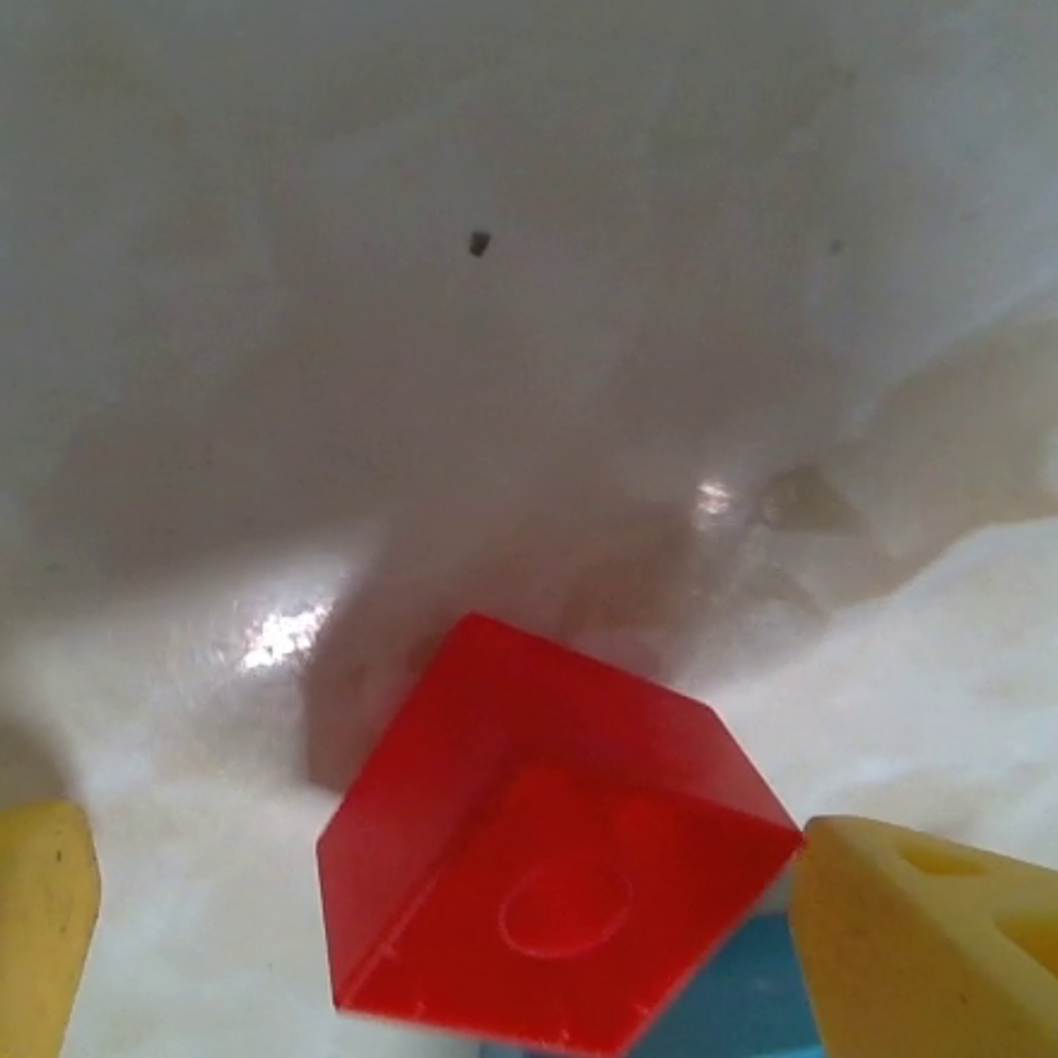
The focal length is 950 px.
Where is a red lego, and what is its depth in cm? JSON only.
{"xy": [555, 835], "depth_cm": 7.9}
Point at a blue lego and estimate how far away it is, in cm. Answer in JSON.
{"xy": [741, 1023], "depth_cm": 11.1}
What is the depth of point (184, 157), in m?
0.070
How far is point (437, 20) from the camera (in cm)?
7.0
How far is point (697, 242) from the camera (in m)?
0.081
